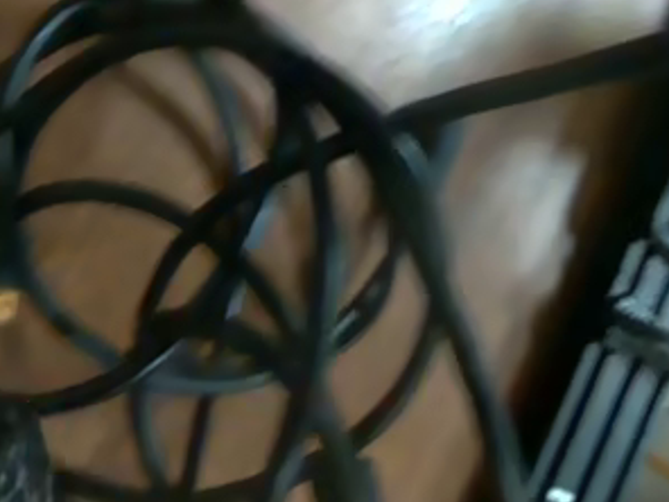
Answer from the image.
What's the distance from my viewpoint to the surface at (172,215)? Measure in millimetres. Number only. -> 227
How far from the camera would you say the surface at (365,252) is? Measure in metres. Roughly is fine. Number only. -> 0.26
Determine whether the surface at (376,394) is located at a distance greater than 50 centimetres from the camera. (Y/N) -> N
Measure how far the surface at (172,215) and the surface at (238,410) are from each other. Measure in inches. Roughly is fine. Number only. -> 3
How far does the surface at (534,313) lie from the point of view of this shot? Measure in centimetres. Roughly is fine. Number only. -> 30
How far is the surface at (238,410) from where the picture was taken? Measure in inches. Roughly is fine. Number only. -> 10
